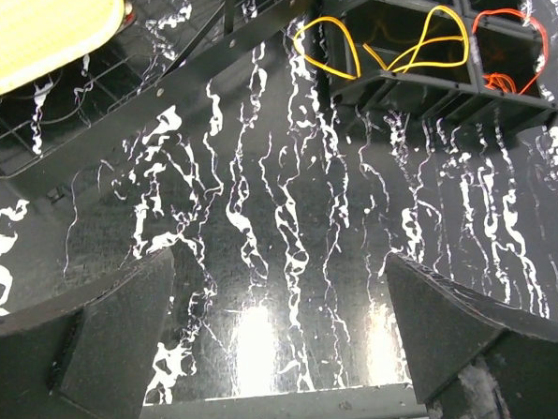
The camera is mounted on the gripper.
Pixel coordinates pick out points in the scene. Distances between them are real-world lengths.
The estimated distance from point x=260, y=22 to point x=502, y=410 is 41 centimetres.
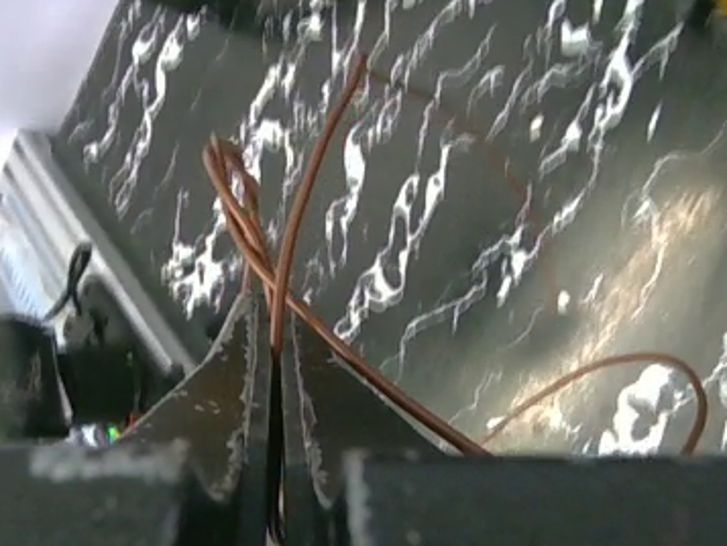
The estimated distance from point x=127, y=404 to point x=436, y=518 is 58 centimetres.
